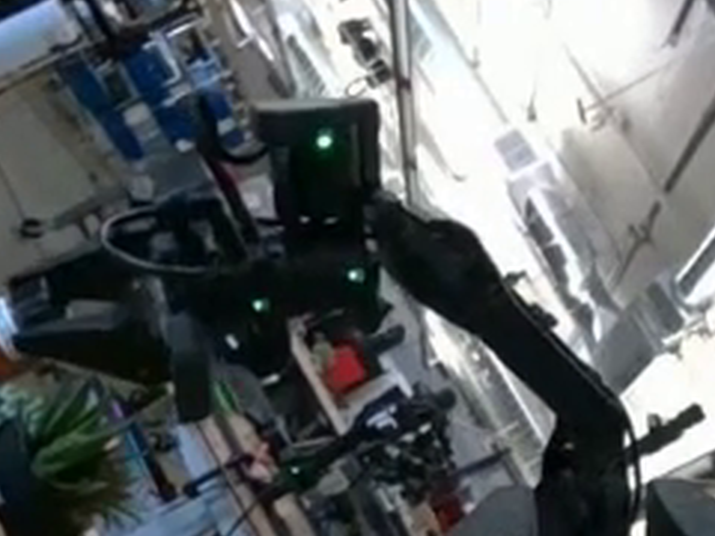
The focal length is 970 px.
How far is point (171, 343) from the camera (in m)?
0.51
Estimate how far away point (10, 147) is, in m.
4.15
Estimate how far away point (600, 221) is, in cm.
417.2
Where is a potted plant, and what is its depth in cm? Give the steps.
Location: (43, 436)
Edge pixels: (35, 392), (84, 530)
Apparent size = sqrt((84 - 35)**2 + (530 - 392)**2) = 146 px
Actual size ~ 10.4 cm
Depth = focal length * actual size / apparent size = 970 * 10.4 / 146 = 69.1 cm
